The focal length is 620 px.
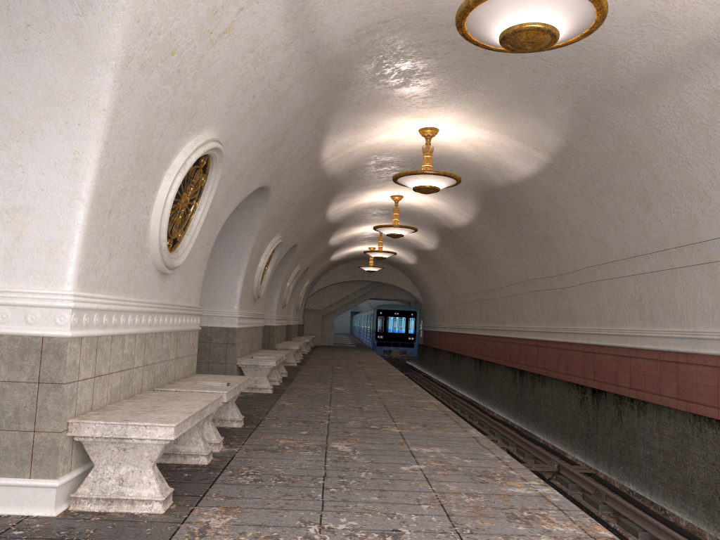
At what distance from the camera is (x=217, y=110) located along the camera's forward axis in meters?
4.97

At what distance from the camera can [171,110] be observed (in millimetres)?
4221

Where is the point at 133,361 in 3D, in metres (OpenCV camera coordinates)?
(-1.69, 0.68, 4.64)

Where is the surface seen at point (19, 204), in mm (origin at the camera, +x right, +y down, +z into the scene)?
(-1928, -372, 3529)

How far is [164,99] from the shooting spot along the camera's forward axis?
4.02 m

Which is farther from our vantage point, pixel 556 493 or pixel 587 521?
pixel 556 493

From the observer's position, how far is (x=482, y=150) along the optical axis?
9659 millimetres

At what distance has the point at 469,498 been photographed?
414cm

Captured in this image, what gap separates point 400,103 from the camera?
7.93m

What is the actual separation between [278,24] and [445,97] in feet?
11.9

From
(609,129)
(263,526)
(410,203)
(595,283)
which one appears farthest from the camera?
(410,203)

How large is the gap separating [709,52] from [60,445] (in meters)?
5.54

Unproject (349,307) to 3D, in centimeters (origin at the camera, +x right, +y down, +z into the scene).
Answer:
(-50, 184, 3057)

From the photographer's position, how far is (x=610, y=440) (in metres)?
9.33

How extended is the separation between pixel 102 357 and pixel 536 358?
1018cm

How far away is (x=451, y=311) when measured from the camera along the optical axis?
72.1 feet

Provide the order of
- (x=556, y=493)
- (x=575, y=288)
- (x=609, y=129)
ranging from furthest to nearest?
(x=575, y=288)
(x=609, y=129)
(x=556, y=493)

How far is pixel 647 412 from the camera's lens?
8.30 m

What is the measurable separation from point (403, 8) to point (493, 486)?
13.1 feet

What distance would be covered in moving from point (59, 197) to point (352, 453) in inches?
125

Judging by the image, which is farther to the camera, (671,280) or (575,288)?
(575,288)

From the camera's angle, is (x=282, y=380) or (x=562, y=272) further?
(x=282, y=380)

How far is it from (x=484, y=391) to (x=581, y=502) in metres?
9.25
